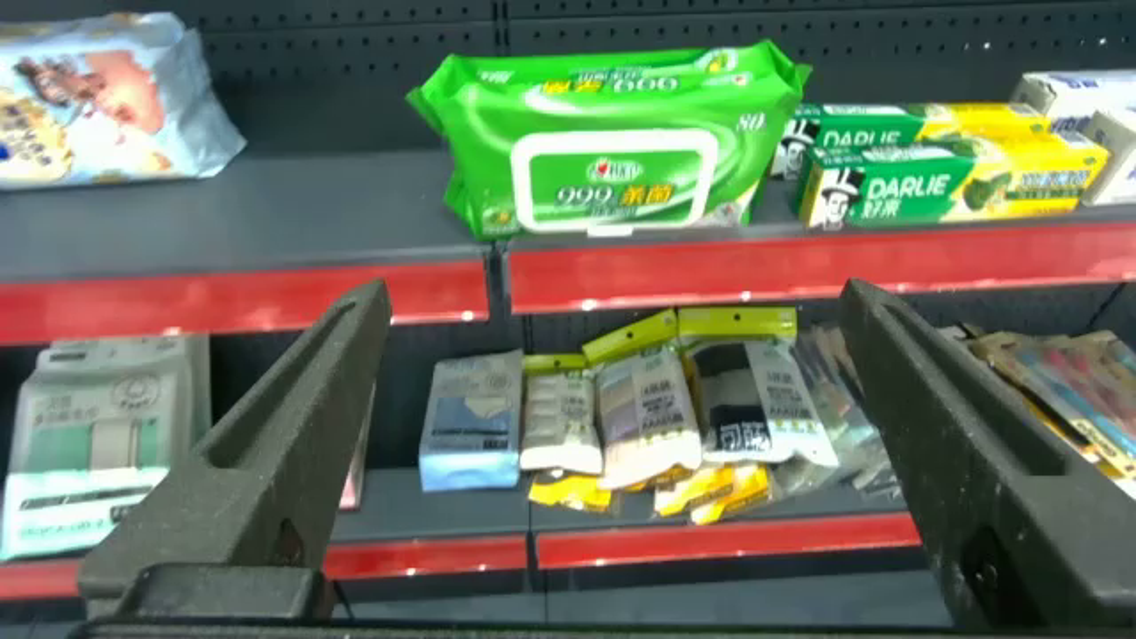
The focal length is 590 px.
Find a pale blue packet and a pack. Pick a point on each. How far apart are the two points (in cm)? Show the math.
Pale blue packet: at (112, 114), depth ≈ 43.8 cm
Pack: at (613, 142), depth ≈ 31.8 cm
Difference across the image ≈ 36.8 cm
Depth difference = 43.8 − 31.8 = 12.0 cm
Distance = √(difference across the image² + depth difference²) = √(36.8² + 12.0²) = 38.7 cm
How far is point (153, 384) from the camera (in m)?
0.738
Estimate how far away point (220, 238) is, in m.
0.412
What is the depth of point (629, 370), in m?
0.767
